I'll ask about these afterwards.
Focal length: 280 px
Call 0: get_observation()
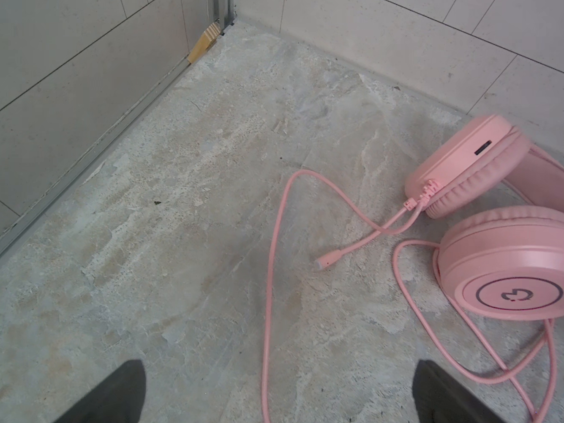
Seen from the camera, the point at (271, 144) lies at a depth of 31.8 centimeters.
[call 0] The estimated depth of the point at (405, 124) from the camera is 36.7 centimeters.
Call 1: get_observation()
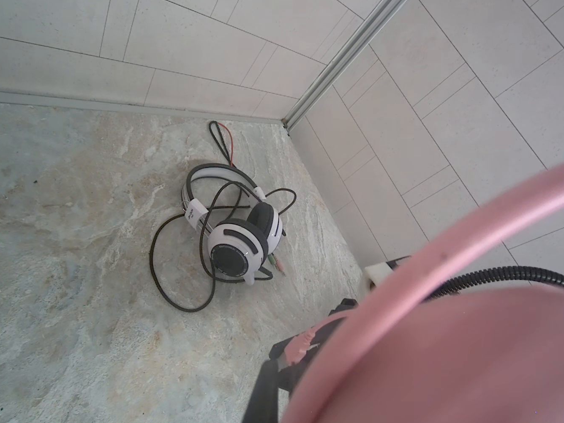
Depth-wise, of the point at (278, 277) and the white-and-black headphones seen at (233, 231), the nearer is the white-and-black headphones seen at (233, 231).
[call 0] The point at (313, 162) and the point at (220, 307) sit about 17.2 centimeters from each other.
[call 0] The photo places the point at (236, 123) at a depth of 32.5 centimeters.
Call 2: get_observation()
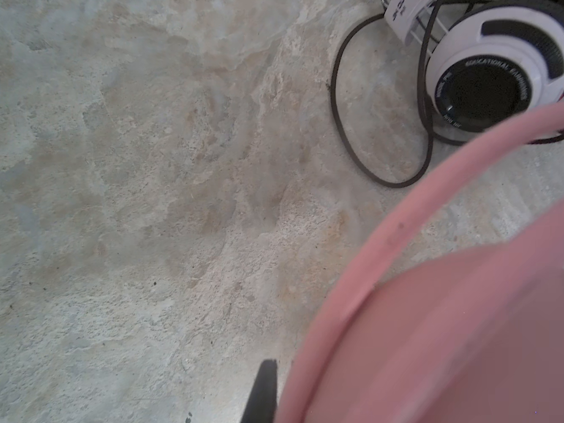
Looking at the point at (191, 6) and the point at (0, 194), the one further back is the point at (191, 6).
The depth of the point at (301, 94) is 25.6 centimeters.
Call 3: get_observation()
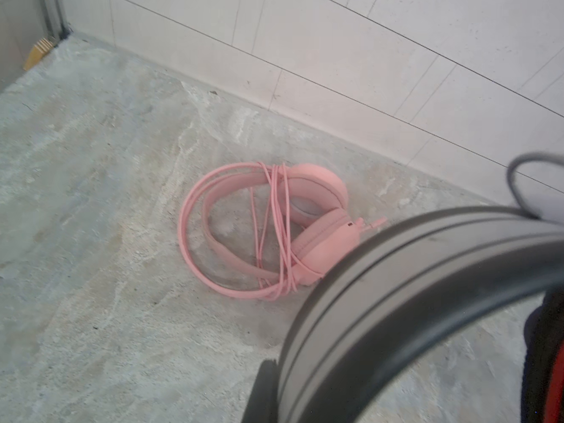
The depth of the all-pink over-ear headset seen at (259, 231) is 40.9 centimeters.
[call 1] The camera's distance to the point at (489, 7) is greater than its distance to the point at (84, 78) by 9.4 centimeters.
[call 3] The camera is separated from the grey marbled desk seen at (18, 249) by 29.7 centimeters.
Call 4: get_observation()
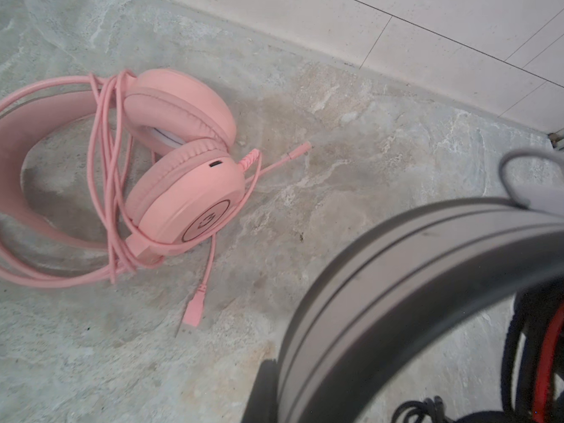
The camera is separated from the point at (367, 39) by 44.8 centimeters.
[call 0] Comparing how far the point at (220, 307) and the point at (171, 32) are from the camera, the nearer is the point at (220, 307).
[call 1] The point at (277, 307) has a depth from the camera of 54.9 centimeters.
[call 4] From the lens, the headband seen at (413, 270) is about 5.8 centimeters away.
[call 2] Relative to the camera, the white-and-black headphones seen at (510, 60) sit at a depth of 20.3 centimeters.
